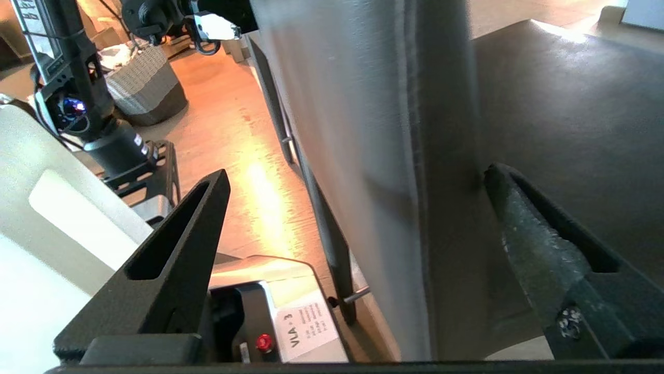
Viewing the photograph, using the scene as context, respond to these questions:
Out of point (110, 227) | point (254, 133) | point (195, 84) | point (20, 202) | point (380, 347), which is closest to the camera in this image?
point (20, 202)

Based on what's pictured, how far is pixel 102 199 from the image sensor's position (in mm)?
377

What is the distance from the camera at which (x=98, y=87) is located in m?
0.531

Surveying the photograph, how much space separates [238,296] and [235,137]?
1053mm

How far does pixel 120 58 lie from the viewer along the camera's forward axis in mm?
1749

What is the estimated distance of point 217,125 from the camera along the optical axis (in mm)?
1699

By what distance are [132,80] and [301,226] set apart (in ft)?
4.446

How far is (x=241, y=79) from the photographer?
6.891 feet

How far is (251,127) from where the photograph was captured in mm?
1612

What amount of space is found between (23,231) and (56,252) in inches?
1.21

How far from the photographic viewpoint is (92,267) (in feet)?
1.003

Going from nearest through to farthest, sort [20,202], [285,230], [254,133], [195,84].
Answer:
[20,202]
[285,230]
[254,133]
[195,84]

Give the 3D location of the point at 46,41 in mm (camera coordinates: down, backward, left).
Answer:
(-210, -462, 408)

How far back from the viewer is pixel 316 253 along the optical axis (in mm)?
963

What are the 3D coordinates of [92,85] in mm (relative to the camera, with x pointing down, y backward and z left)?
(-165, -519, 385)

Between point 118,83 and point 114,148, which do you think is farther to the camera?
point 118,83

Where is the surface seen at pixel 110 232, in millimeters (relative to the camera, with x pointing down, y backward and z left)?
(48, -358, 245)

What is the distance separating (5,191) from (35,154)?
0.059 meters

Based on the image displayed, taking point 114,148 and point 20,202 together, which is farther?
point 114,148

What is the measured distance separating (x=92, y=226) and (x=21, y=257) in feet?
0.282

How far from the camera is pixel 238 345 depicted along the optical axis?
588 millimetres

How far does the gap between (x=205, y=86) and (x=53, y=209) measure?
6.784 feet

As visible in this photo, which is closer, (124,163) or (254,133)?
(124,163)
